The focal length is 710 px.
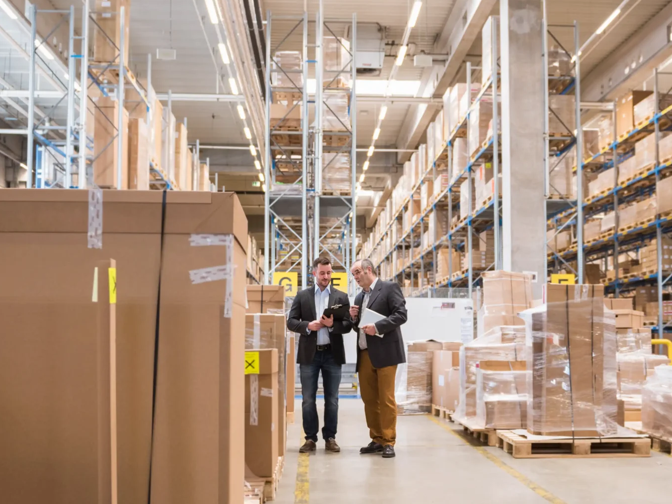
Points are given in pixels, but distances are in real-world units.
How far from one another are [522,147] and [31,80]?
726 centimetres

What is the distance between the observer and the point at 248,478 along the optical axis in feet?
15.1

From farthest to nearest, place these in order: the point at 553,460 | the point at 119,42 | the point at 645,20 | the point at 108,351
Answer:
1. the point at 645,20
2. the point at 119,42
3. the point at 553,460
4. the point at 108,351

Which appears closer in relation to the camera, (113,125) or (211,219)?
(211,219)

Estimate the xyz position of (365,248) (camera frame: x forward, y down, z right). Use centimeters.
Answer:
(3294, -10, 141)

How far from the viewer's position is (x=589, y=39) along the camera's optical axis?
49.9 ft

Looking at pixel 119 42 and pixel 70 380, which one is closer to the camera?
pixel 70 380

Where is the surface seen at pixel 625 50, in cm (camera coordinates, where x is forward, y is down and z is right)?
(1569, -445, 644)

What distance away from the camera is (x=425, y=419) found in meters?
9.31

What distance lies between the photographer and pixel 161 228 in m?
2.63

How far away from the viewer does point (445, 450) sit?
6642 mm

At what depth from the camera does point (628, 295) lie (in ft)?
52.3

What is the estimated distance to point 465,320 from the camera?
484 inches

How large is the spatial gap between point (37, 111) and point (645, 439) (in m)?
10.7

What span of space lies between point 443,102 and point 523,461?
35.0 feet

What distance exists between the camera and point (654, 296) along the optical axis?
1472 centimetres

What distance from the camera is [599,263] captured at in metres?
17.5

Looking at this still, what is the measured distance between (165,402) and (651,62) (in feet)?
47.2

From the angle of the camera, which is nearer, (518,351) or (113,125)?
(518,351)

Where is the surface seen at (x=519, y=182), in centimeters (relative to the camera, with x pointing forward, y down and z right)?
(1061, -104, 277)

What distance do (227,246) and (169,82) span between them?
15755mm

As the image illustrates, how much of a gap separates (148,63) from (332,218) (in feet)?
15.1

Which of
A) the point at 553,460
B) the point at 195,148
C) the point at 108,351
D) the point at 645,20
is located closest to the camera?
the point at 108,351
